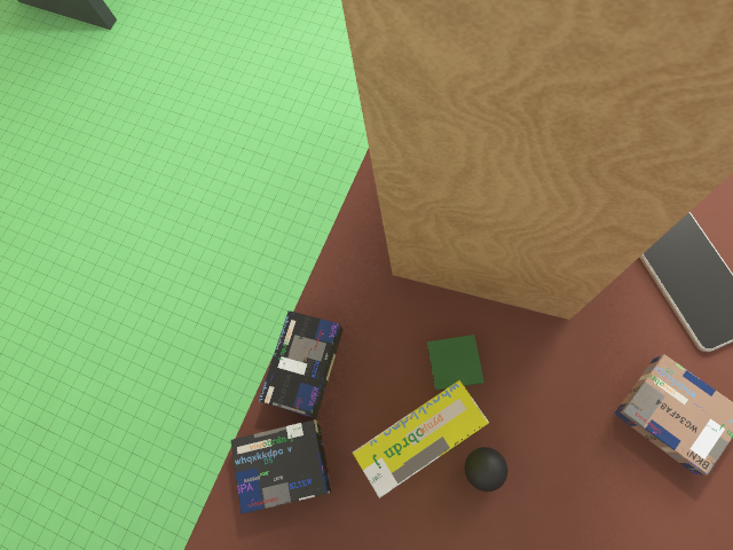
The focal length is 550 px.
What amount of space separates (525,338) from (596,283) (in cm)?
13.1

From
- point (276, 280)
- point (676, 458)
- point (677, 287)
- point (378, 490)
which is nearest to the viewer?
point (378, 490)

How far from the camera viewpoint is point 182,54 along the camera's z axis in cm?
168.6

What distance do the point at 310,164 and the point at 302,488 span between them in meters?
1.127

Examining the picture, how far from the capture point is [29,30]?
1.778 m

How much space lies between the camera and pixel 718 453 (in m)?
0.497

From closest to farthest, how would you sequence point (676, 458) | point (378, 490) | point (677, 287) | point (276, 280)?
point (378, 490) → point (676, 458) → point (677, 287) → point (276, 280)

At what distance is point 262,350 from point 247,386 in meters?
0.096

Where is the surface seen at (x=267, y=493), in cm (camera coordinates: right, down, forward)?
(-9.4, 20.8, 52.5)

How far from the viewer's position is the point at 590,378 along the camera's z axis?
1.815ft

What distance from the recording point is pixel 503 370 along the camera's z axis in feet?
1.851

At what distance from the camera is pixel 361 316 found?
59.7 centimetres

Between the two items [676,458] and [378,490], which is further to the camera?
[676,458]

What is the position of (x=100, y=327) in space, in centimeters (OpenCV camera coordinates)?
(-69.7, 13.6, 144.3)

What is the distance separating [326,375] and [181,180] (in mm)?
1155

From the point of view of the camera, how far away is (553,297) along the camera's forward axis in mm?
521

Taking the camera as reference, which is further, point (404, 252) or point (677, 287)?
point (677, 287)

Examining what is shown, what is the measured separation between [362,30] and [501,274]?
11.92 inches

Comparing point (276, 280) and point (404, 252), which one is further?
point (276, 280)

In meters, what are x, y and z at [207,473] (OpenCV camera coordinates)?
(-0.375, 0.469, 1.302)

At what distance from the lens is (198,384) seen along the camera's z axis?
1.370m

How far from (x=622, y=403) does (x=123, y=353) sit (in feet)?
4.069

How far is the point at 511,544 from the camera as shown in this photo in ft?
1.692
